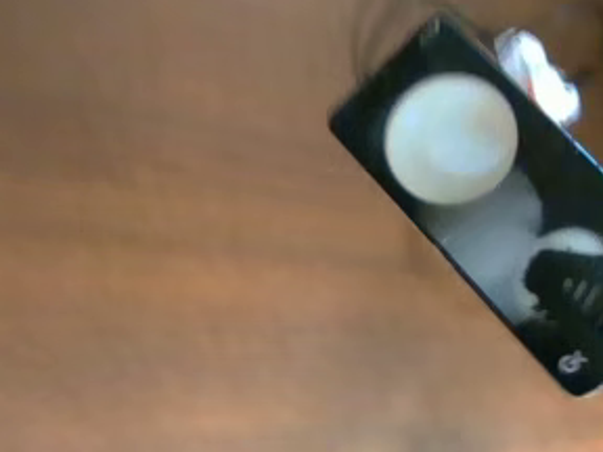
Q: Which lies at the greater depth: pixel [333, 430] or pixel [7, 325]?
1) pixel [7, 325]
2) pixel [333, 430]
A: 2) pixel [333, 430]
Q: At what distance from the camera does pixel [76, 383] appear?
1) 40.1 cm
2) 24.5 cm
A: 1) 40.1 cm
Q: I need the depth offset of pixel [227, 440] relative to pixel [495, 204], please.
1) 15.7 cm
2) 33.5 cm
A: 1) 15.7 cm
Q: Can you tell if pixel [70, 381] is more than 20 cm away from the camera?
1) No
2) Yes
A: 2) Yes
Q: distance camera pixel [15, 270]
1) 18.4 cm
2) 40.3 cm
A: 2) 40.3 cm
